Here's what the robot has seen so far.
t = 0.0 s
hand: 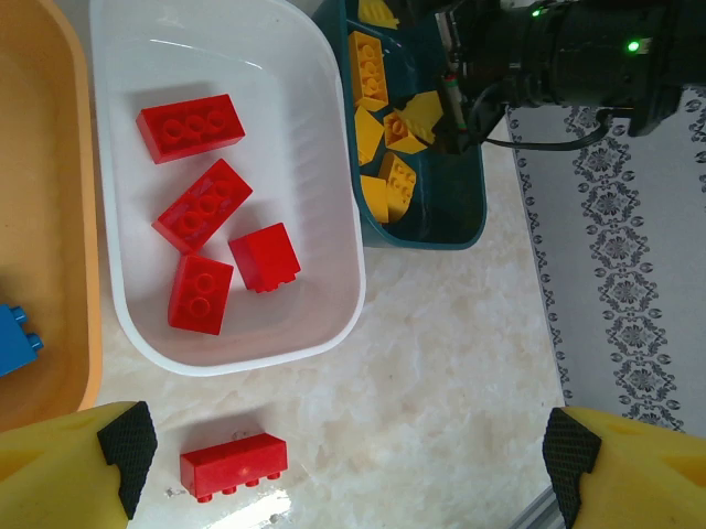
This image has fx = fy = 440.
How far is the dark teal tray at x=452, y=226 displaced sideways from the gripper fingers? 10.1 centimetres to the right.
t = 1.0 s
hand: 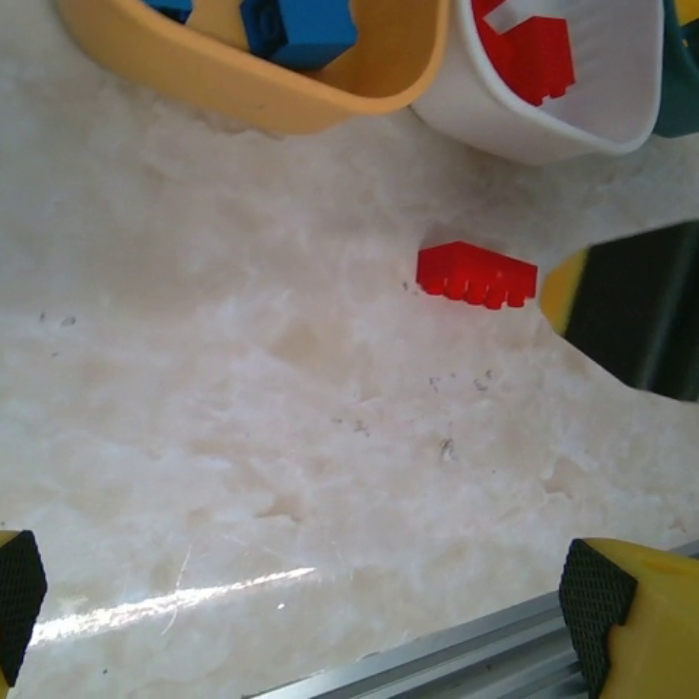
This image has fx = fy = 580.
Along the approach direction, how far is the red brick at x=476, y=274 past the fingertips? Something like 22.2 centimetres.
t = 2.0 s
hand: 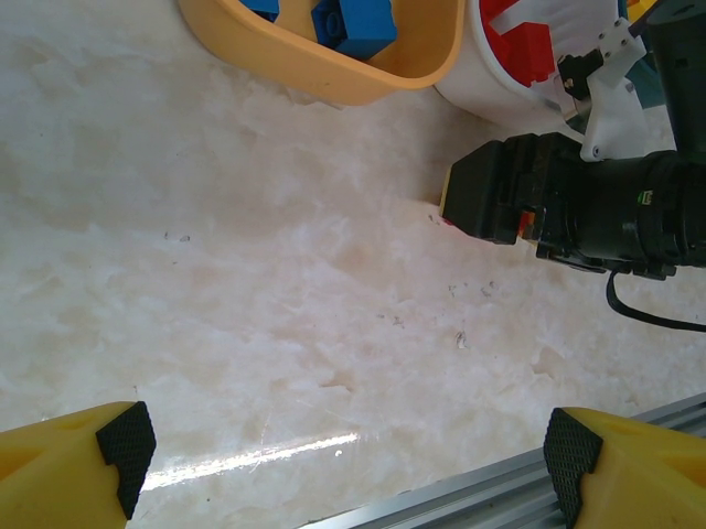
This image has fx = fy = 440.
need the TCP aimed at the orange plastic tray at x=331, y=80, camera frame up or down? The gripper should go up.
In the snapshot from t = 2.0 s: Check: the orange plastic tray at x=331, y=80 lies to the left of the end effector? yes
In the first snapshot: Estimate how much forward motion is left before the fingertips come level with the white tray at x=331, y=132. 26.8 centimetres from the fingertips.
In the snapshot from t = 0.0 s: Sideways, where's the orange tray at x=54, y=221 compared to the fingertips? It comes to 17.4 centimetres to the left.
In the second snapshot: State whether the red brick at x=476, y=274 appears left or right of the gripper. right
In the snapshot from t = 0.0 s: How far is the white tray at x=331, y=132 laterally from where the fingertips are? Just about 1.4 centimetres to the left.
